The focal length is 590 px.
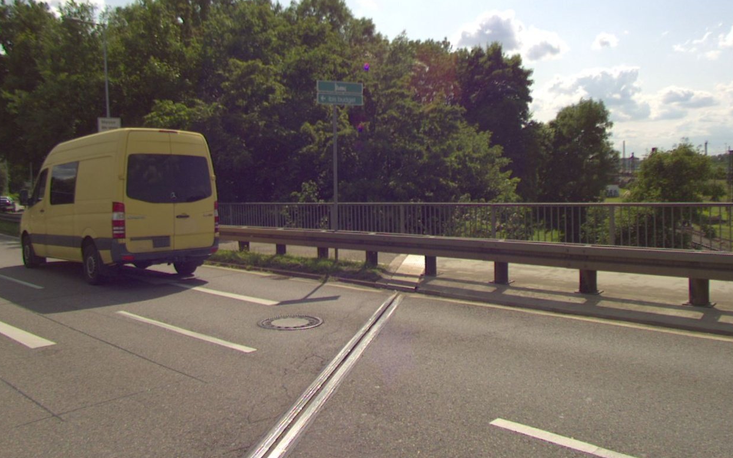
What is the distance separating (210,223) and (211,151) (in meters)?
1.18

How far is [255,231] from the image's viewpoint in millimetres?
13381

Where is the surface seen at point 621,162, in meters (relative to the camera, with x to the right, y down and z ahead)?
(26.17, -6.64, 61.03)

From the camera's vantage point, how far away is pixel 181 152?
9.43 metres

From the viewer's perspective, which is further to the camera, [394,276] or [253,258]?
[253,258]

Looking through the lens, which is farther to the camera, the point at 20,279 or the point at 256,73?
the point at 256,73

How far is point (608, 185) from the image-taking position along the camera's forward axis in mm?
61512

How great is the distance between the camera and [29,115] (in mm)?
27902

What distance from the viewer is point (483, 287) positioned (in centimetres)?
897

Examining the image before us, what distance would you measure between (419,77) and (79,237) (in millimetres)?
49835

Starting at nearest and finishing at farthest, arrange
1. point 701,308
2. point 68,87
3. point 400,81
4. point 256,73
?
point 701,308
point 256,73
point 400,81
point 68,87

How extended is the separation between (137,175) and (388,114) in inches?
573

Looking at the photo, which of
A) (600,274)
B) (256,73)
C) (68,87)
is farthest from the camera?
(68,87)

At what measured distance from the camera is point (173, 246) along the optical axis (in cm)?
936

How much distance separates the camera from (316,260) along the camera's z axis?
12713 mm

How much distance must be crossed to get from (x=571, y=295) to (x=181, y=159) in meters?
6.25

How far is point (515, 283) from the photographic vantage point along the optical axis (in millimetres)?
8969

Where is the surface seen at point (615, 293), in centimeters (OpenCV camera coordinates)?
(332, 84, 806)

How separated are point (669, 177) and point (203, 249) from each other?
111ft

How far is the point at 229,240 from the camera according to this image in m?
10.1

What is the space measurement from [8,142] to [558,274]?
31.5 metres

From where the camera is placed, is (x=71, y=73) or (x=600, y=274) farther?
(x=71, y=73)

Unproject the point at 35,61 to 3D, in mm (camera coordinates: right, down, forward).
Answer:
(-18435, -9017, 31565)
